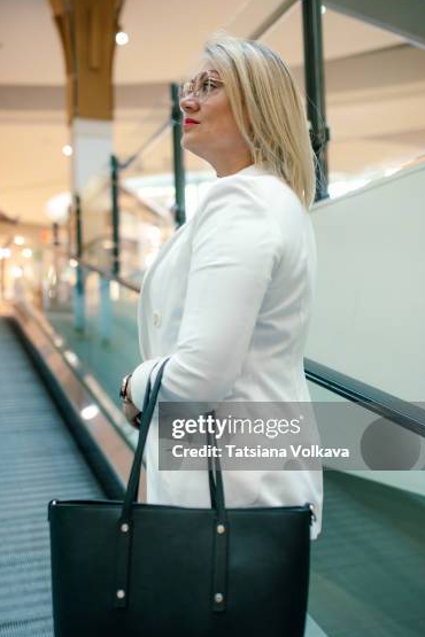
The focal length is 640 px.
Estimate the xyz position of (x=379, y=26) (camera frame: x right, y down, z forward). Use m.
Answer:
(1.05, -1.84, 4.05)

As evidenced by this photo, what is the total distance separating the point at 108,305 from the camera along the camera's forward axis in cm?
519

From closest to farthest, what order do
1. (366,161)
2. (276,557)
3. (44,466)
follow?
(276,557) < (366,161) < (44,466)

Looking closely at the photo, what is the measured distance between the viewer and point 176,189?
499 cm

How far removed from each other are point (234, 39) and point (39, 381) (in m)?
4.65

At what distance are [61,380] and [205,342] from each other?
4.19 m

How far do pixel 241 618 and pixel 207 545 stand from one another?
0.11 meters

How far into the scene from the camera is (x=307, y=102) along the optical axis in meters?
3.00

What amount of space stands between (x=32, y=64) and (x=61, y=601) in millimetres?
14083

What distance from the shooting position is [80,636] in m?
0.93

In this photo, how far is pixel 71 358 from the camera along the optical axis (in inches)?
218

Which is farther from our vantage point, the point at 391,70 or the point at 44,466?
the point at 391,70

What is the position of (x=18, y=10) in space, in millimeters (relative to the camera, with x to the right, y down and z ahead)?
(-3201, -5091, 10614)

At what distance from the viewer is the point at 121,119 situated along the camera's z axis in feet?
53.2

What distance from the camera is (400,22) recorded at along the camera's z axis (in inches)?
133

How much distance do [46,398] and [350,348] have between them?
287 centimetres

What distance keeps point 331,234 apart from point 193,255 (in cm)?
198

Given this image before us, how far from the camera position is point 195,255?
97cm

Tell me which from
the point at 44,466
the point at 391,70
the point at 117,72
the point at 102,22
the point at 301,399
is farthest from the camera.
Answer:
the point at 117,72

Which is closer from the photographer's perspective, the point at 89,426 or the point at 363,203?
the point at 363,203

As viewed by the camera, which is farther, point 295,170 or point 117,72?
point 117,72

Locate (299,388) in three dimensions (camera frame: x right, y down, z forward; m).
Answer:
(0.15, 0.12, 1.08)

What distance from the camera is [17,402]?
477cm
